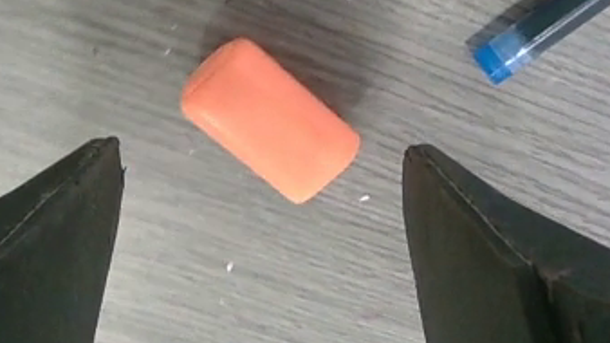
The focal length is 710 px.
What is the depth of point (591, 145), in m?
0.186
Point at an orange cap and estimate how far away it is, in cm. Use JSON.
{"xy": [246, 100], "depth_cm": 16.3}
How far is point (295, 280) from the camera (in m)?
0.206
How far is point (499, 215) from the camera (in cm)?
9.9
